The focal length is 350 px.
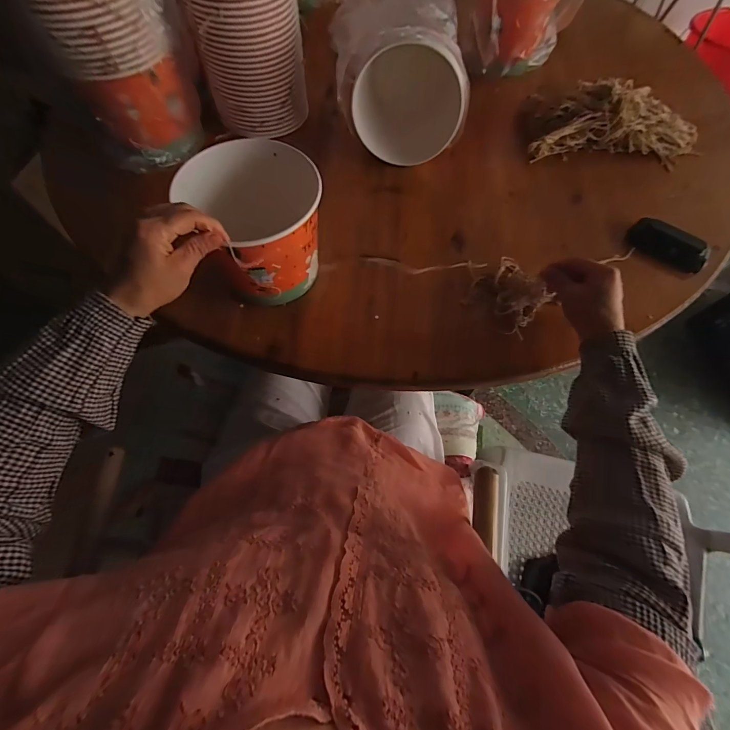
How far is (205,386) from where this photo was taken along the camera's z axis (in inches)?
26.54

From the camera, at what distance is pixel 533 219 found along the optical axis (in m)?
0.55

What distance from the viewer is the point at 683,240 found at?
1.693 ft

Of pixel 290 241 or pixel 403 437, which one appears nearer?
pixel 290 241

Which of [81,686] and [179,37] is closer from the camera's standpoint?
[81,686]

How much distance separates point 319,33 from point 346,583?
1.02 m

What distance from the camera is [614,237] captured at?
539 mm

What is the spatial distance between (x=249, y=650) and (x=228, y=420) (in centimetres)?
46.3

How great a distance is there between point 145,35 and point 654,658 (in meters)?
0.81

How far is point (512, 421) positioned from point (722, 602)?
71.5 cm

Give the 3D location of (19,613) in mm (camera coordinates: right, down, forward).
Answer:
(-205, 147, 208)

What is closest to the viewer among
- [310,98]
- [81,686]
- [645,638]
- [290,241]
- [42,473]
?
[81,686]

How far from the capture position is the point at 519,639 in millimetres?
251

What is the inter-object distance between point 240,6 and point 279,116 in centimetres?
14.3

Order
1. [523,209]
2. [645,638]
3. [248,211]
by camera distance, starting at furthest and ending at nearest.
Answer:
[523,209]
[248,211]
[645,638]

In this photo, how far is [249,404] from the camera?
24.21 inches

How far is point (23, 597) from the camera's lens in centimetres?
21.7

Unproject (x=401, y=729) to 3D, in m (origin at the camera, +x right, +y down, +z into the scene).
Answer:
(0.020, 0.197, 0.189)

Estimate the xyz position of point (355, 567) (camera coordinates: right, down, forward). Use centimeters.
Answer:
(-0.8, 16.3, 28.1)

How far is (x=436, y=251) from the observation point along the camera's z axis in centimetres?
53.1

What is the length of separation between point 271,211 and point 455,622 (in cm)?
47.4

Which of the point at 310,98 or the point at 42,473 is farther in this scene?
the point at 310,98

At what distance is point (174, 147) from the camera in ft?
1.86
